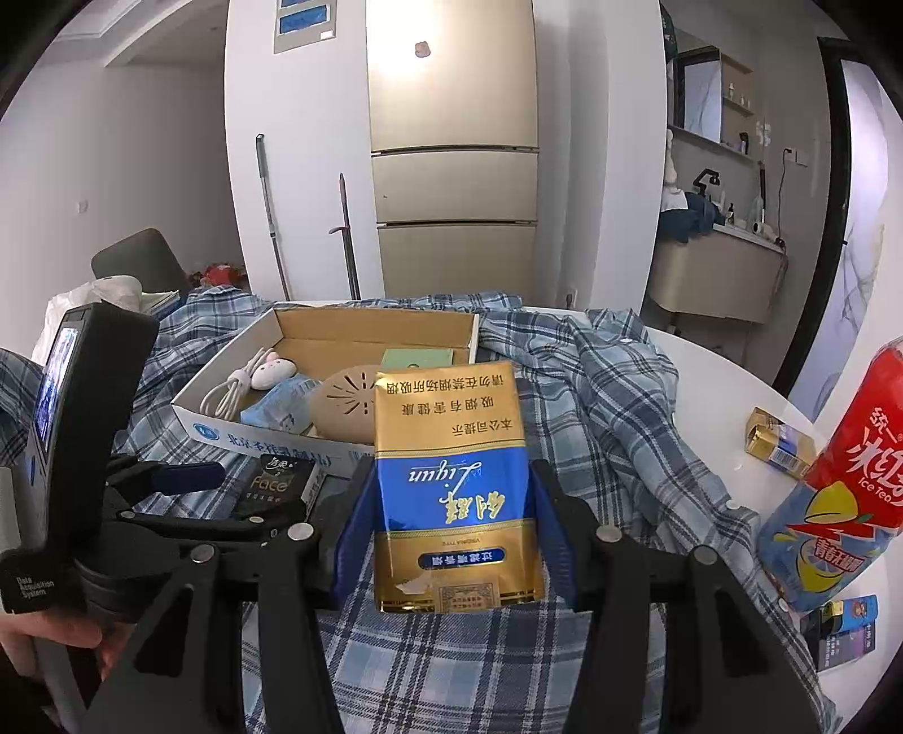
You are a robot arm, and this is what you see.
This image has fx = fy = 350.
the gold-and-blue pack width (real) (millimeters): 47
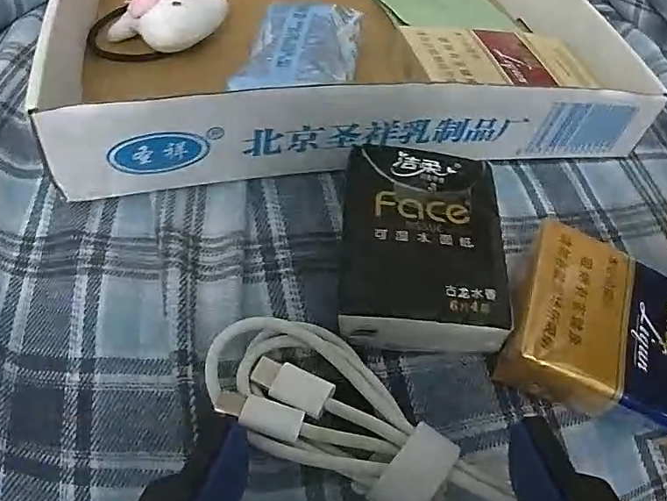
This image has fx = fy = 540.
the black Face tissue pack width (real) (millimeters): 47
